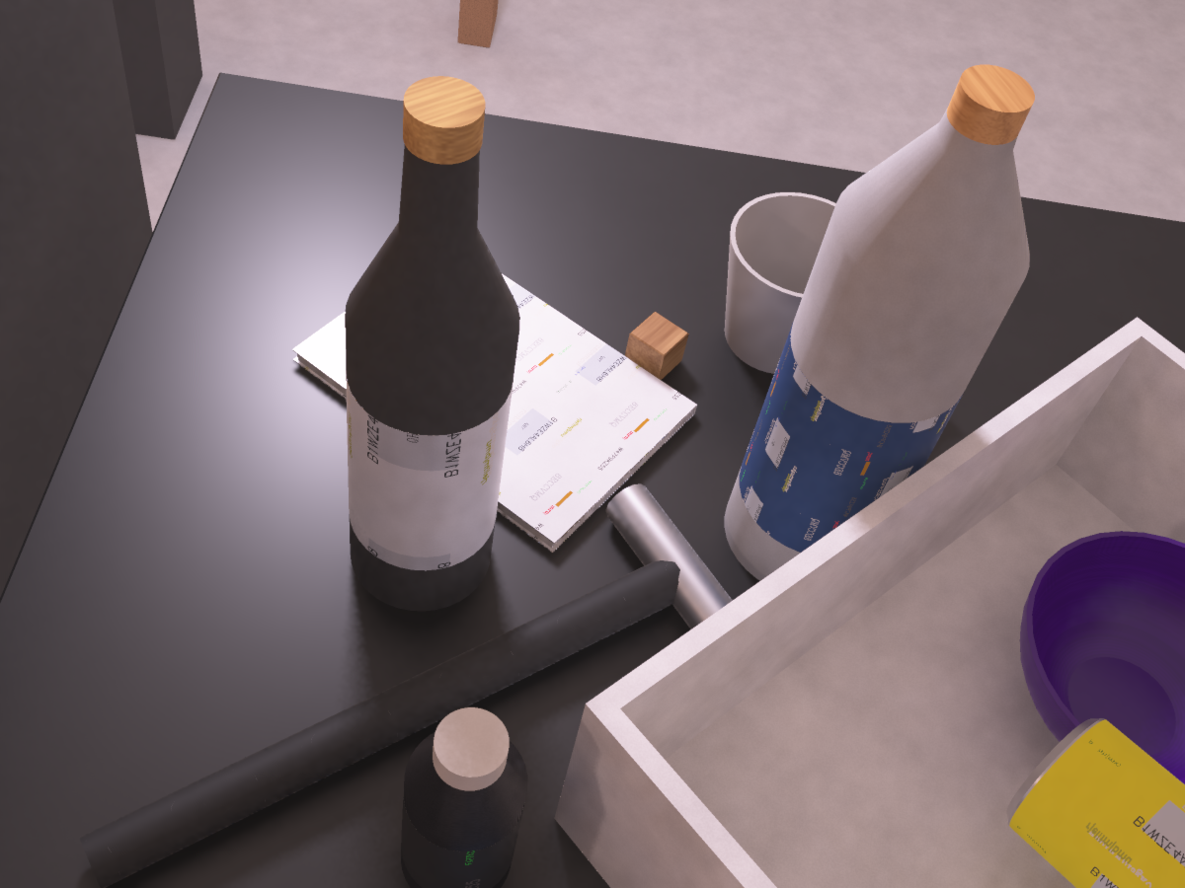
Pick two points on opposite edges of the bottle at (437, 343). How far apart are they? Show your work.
Physical span ~ 7.3 cm
Opposite edges: (346, 343), (517, 343)
Span in pixels = 517 - 346 = 171 px
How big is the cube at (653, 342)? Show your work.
Physical span ~ 3.6 cm
Opposite edges: (634, 329), (680, 361)
Span in pixels = sqrt((680 - 634)**2 + (361 - 329)**2) = 56 px
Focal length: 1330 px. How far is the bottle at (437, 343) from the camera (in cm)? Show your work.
Depth = focal length * physical span / span in pixels = 1330 * 7.3 / 171 = 56.8 cm
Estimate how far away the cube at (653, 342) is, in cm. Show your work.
Depth = focal length * physical span / span in pixels = 1330 * 3.6 / 56 = 85.5 cm
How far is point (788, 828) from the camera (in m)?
0.65
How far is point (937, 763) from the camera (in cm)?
68.3
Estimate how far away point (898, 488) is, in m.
0.64
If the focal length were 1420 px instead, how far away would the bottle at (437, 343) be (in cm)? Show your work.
Depth = focal length * physical span / span in pixels = 1420 * 7.3 / 171 = 60.6 cm
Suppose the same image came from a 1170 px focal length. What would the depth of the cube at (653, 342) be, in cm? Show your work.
Depth = focal length * physical span / span in pixels = 1170 * 3.6 / 56 = 75.2 cm
